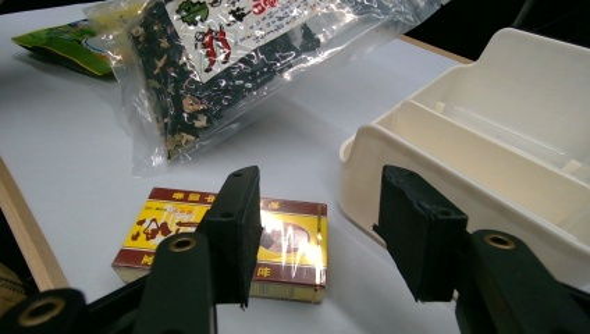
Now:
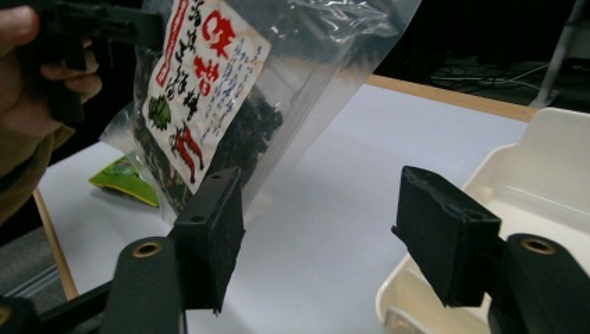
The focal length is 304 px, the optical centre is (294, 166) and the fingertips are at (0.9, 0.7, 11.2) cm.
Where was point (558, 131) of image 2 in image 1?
[510, 52]
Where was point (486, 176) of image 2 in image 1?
[441, 91]
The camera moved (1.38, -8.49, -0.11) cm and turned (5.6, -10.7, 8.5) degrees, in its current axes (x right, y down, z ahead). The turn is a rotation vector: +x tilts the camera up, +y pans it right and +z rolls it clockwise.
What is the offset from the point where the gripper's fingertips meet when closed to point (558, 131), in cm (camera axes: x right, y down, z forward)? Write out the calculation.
In image 1: (510, 52)
Lens distortion: small
Corrected for the turn = (510, 52) rotated by (-5.6, 10.7, -8.5) degrees = (577, 31)
Disparity in y = 31 - 131 = -100 px
Pixels from centre = 31 - 166 = -135 px
Depth = (focal length · move down - pixels from centre · move ahead) / disparity = (304 · (-8.49) - (-135) · (-0.11)) / (-100) = (-2580.96 - 14.85) / (-100) = -2595.81 / (-100) = 26.0 cm
Right of the camera ≈ 22.9 cm
Down from the camera ≈ -3.1 cm
From the fingertips = (right, down, depth) - fingertips = (22.9, -3.1, 26.0) - (0.9, 0.7, 11.2) = (22.0, -3.8, 14.8) cm
Would closing now pinch that exact spot? no
